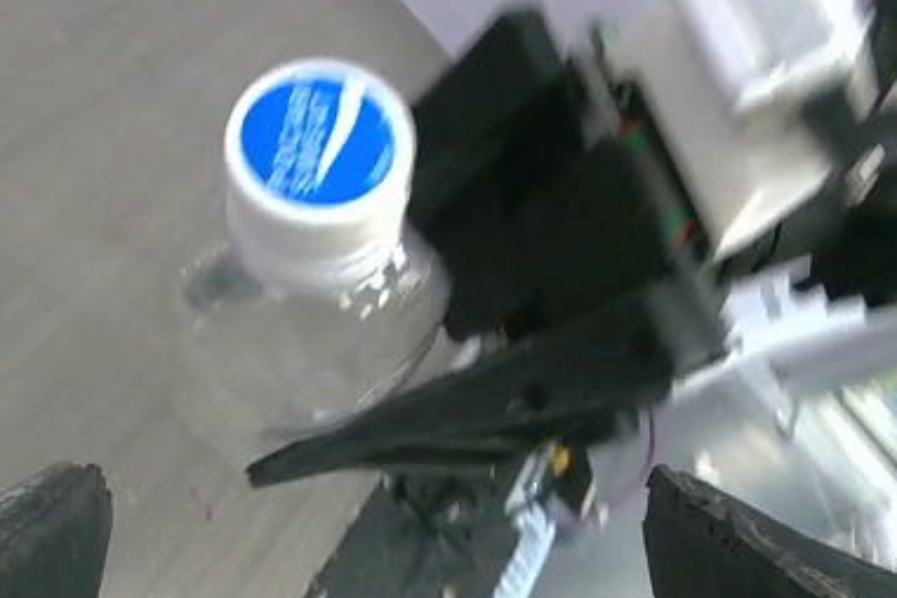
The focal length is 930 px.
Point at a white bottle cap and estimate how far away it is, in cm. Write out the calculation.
Location: (316, 133)
Endpoints: (300, 288), (331, 60)
Span in pixels = √((331 - 300)² + (288 - 60)²) = 230 px
True span ≈ 3.7 cm
Distance = focal length × true span / span in pixels = 930 × 3.7 / 230 = 15.0 cm
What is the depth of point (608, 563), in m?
0.652
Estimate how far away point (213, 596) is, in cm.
48.0
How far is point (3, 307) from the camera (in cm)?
46.8
